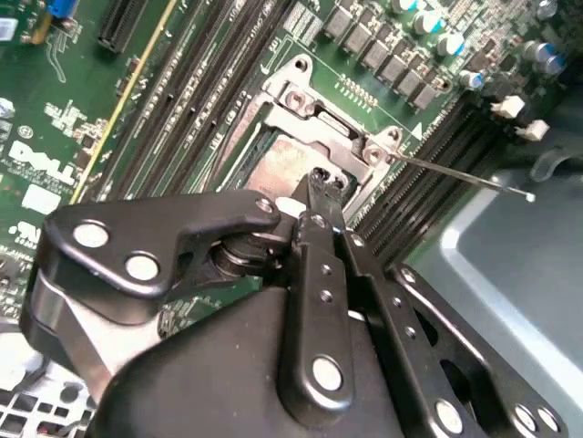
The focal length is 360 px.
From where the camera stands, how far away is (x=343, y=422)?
0.06 m

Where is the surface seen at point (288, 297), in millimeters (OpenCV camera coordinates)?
(-1, 19, 87)

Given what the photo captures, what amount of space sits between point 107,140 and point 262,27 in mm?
82

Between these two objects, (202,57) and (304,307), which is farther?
(202,57)

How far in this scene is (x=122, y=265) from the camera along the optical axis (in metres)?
0.07

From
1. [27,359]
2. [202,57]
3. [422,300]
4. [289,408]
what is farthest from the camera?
[27,359]

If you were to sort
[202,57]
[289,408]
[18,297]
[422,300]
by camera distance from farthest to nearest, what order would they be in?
[18,297]
[202,57]
[422,300]
[289,408]

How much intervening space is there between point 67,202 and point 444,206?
0.19 metres

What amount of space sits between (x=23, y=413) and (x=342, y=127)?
25.1 cm

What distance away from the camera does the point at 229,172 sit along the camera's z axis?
0.17 metres

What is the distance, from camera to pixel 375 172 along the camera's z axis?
181 mm

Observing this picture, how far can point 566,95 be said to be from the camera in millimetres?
179

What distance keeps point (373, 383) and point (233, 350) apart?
0.101 ft

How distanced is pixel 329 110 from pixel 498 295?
11.4 cm

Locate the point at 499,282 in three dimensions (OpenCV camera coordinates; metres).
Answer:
(0.097, 0.030, 0.167)

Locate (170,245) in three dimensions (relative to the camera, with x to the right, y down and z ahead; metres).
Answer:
(-0.026, 0.006, 0.078)

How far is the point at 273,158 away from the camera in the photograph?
164 mm

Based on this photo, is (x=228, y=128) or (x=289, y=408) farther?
(x=228, y=128)

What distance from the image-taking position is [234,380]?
2.42 inches

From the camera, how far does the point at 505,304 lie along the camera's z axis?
0.16 meters

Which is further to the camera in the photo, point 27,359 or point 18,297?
point 27,359

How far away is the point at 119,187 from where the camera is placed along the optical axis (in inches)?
6.45

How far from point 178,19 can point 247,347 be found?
129mm
